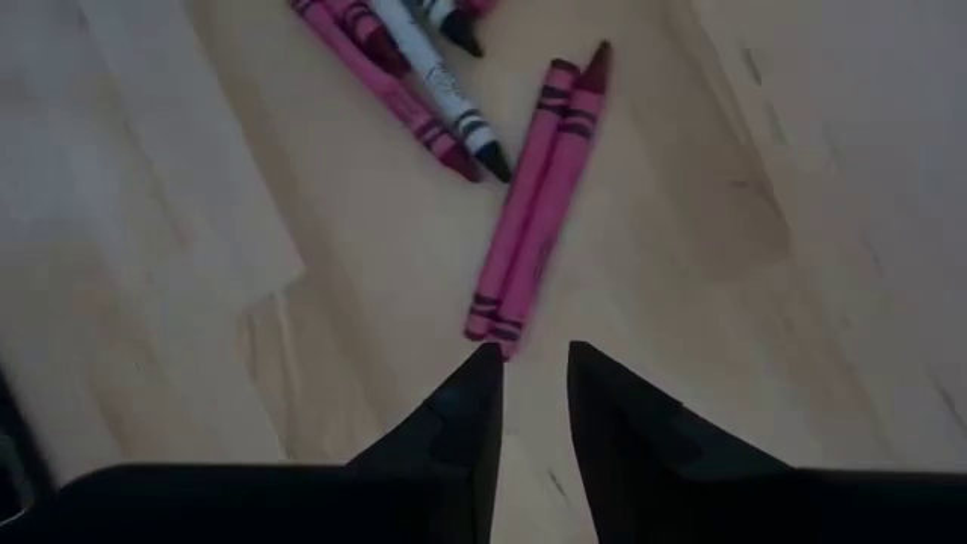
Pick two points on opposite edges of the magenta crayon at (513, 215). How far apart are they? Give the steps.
True size ≈ 8.3 cm
Opposite edges: (471, 339), (566, 62)
Apparent size = √((566 - 471)² + (339 - 62)²) = 293 px
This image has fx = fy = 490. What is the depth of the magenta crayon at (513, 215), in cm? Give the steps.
Depth = focal length × true size / apparent size = 490 × 8.3 / 293 = 13.9 cm
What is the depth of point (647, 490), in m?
0.068
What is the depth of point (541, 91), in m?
0.134
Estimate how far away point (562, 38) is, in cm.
13.4
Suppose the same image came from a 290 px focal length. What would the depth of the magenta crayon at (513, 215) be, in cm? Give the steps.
Depth = focal length × true size / apparent size = 290 × 8.3 / 293 = 8.2 cm
